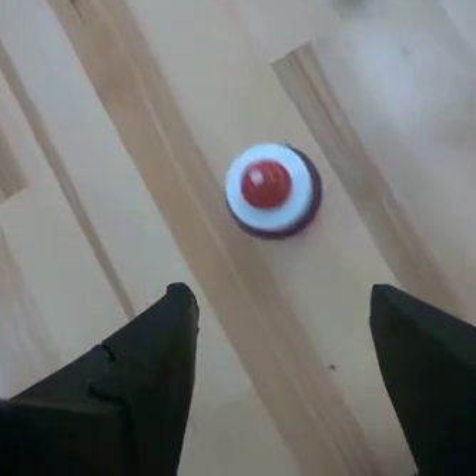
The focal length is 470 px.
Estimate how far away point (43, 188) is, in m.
0.262
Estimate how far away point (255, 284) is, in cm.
24.3
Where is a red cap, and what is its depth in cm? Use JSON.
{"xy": [270, 188], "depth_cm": 14.2}
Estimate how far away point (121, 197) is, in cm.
25.5
